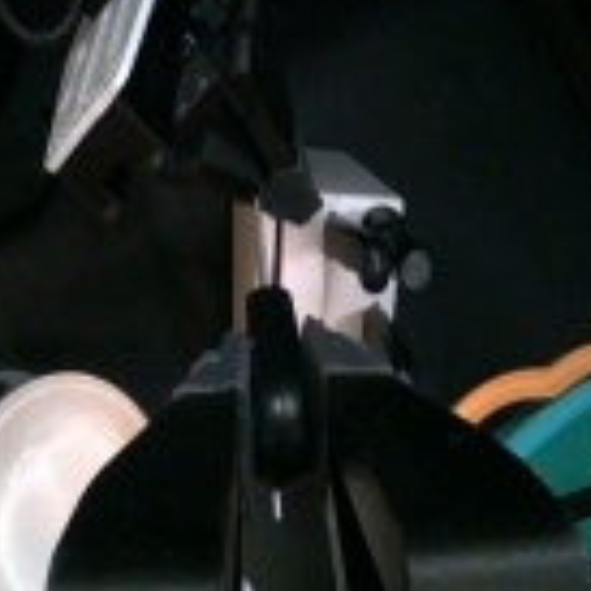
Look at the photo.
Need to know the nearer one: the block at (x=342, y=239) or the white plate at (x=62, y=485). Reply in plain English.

When the block at (x=342, y=239) and the white plate at (x=62, y=485) are compared by distance to the camera, the closer is the block.

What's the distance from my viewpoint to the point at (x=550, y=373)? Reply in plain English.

The distance between the lens and the point at (x=550, y=373) is 33.4 cm.

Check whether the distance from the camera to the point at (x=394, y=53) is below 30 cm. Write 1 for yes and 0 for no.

0

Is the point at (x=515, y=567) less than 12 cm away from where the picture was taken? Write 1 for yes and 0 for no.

1

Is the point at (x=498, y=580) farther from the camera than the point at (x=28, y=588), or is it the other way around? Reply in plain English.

Seen from the camera, of the point at (x=498, y=580) and the point at (x=28, y=588) the further one is the point at (x=28, y=588).

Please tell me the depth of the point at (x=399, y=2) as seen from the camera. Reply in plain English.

The range from the camera to the point at (x=399, y=2) is 53.4 cm.

